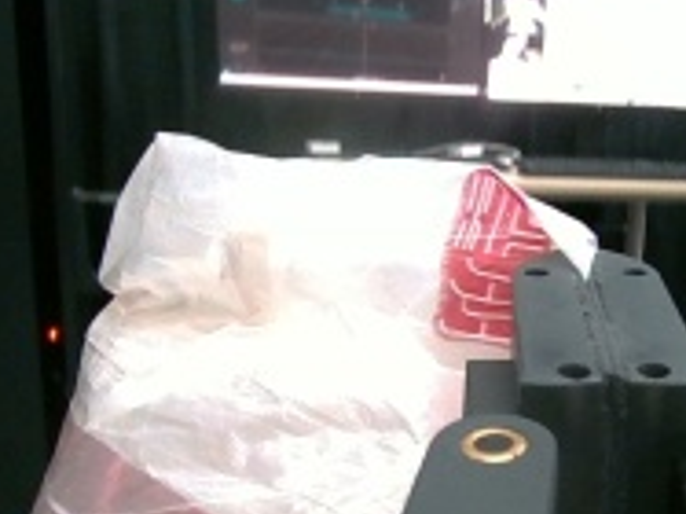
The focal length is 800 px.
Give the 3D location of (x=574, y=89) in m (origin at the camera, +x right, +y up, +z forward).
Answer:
(0.561, 0.408, 1.882)

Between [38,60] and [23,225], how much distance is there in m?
0.266

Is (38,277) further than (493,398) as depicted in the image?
Yes

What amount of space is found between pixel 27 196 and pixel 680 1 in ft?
4.810

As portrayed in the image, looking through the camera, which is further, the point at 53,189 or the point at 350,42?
the point at 350,42

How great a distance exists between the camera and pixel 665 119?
6.879 ft

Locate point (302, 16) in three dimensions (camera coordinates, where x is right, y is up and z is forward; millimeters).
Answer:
(-80, 524, 1800)

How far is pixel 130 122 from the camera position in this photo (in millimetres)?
2038

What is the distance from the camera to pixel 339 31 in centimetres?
181.9

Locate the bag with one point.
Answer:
(269,368)

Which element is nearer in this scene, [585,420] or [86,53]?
[585,420]

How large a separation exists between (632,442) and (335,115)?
6.686 ft

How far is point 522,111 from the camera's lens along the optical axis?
2102 mm

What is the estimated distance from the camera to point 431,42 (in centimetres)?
185.2

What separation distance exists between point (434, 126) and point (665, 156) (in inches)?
25.90

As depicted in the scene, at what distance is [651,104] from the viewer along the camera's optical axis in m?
1.878

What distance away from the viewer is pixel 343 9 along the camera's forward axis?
5.935ft

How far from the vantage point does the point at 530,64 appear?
1.877 meters
